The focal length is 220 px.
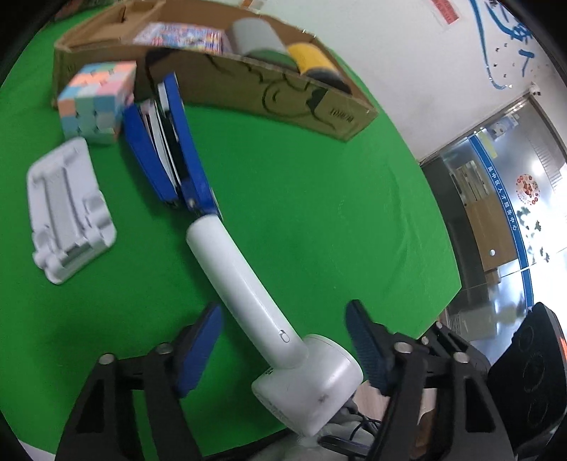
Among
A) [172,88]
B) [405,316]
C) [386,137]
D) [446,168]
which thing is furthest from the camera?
[446,168]

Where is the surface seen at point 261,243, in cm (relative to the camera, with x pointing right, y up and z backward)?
(-2.1, 0.2, -19.0)

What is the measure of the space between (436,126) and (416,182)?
1.812 m

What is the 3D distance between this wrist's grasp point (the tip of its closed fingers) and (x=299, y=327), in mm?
66

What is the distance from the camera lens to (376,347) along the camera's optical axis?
0.075m

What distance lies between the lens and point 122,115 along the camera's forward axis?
131 mm

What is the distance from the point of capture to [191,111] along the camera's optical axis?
7.57 inches

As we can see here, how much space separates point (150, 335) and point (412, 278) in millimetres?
362

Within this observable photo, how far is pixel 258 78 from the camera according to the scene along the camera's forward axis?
0.187 m

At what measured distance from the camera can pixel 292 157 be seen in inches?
9.73

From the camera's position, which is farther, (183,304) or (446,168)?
(446,168)

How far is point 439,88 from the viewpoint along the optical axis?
1012 millimetres

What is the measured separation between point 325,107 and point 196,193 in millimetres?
223

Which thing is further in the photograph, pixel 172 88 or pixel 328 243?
pixel 328 243

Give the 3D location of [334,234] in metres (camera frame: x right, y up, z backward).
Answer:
(0.056, 0.012, -0.242)

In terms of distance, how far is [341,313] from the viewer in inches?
8.33

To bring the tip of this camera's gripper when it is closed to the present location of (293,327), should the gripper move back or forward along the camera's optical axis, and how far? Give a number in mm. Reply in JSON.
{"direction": "forward", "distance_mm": 50}

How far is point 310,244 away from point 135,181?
17.5cm

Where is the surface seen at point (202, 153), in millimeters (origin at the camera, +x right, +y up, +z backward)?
(-79, 89, -186)

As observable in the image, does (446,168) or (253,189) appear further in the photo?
(446,168)

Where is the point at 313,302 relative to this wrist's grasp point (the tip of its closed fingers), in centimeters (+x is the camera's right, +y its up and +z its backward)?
(2.7, -1.9, -6.8)

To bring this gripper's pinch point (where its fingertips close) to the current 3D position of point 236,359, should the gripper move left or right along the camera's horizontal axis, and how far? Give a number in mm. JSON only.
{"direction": "left", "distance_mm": 37}

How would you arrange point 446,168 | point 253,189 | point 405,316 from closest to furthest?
point 253,189
point 405,316
point 446,168

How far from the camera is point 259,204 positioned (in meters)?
0.202

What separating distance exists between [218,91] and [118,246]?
19.3 cm

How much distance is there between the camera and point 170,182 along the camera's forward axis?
136 mm

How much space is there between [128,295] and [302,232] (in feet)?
0.552
